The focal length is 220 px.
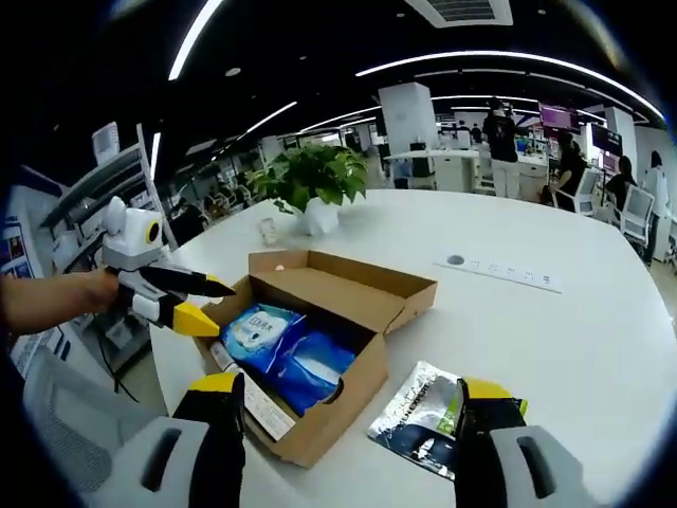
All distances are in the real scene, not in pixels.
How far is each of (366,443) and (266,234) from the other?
0.71 metres

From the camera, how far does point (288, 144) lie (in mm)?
5486

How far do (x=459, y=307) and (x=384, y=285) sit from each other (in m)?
0.14

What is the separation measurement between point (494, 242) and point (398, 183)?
364.1 cm

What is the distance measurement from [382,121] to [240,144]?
401.7 cm

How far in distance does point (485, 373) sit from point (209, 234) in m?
1.54

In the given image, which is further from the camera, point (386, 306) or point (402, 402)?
point (386, 306)

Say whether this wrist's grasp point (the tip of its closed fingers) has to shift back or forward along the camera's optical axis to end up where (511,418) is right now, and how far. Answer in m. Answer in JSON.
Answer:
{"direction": "back", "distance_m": 0.079}

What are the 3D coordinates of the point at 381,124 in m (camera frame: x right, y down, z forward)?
(0.884, -3.958, 4.952)

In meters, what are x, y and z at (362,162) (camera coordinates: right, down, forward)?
(0.045, -0.349, 0.644)

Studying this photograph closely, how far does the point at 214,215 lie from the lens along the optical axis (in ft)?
17.20

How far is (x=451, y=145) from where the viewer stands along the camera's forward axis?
4.28 m

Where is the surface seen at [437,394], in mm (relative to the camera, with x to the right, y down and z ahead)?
(104, 141, 220)

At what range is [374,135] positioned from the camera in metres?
5.21

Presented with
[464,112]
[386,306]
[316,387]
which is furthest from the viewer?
[464,112]

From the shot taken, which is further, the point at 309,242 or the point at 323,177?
the point at 309,242

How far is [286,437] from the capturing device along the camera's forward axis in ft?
0.45

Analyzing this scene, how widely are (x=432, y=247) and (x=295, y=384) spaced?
43.2 centimetres

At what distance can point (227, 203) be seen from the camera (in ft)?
17.62

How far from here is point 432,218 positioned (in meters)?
0.67

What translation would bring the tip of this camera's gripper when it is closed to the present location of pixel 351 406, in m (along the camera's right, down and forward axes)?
(-0.008, 0.081, 0.072)

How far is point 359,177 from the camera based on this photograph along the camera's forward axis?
2.052 feet

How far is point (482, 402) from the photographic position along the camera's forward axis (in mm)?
64

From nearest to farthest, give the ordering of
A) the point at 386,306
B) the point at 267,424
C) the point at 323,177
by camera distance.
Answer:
the point at 267,424, the point at 386,306, the point at 323,177

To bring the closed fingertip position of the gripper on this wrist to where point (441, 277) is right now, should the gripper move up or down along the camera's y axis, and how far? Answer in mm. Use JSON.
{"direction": "up", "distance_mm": 46}

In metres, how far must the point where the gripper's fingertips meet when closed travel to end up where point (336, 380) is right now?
0.11

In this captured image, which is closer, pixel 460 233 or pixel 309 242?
pixel 460 233
